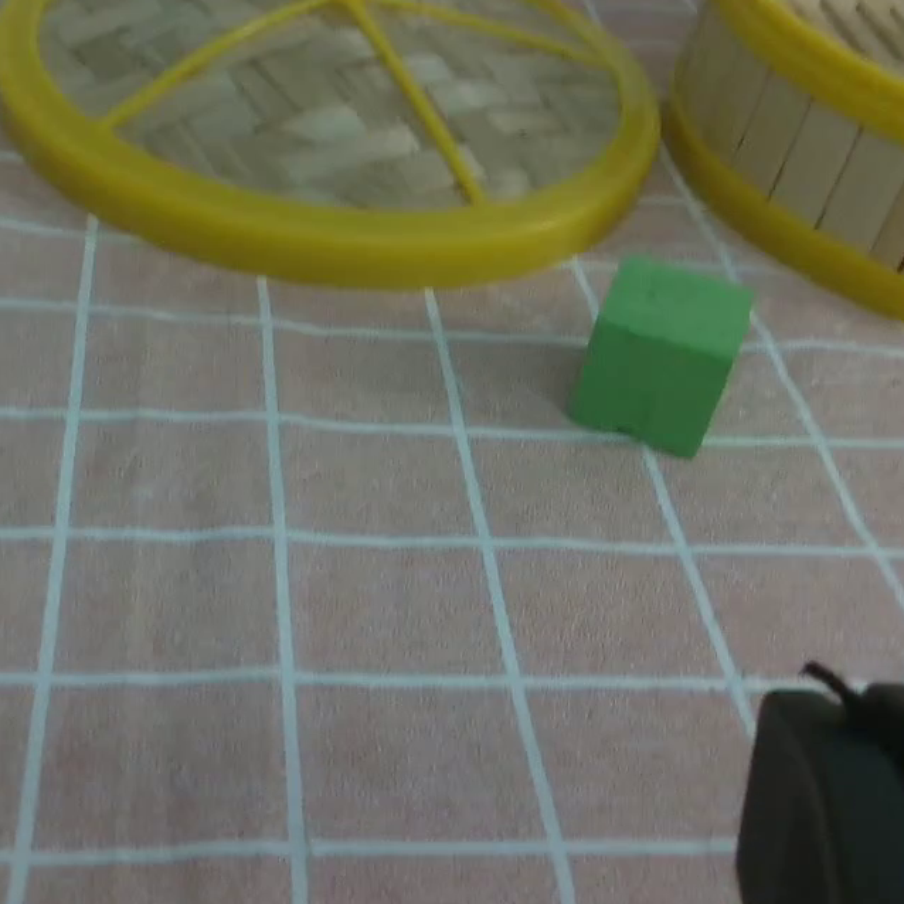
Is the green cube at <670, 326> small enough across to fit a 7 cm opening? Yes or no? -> yes
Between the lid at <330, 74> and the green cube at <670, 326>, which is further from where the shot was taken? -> lid
